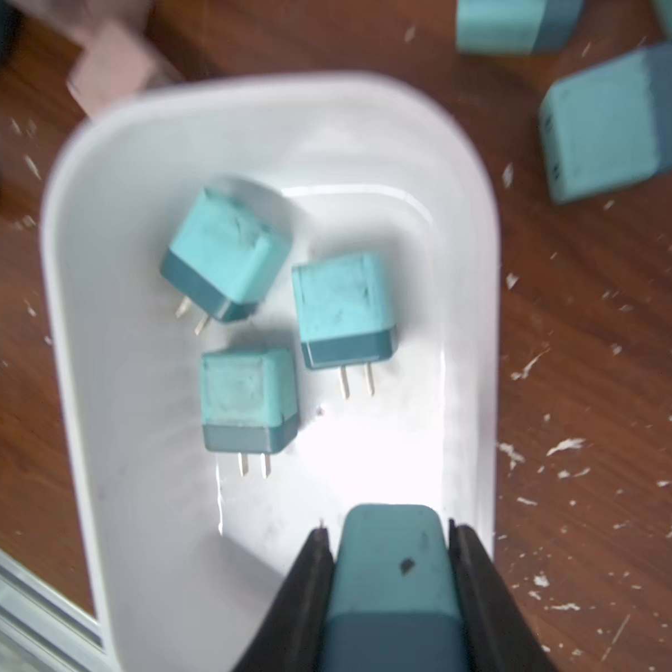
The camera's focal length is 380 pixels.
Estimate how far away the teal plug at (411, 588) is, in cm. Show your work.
Physical size ≈ 2.2 cm
Endpoints: (332, 588), (456, 588)
Size in pixels = 456 - 332 = 124 px
Distance from the camera = focal length * physical size / size in pixels = 380 * 2.2 / 124 = 6.7 cm
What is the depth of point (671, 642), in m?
0.191
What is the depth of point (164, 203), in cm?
16.5
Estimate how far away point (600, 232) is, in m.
0.168
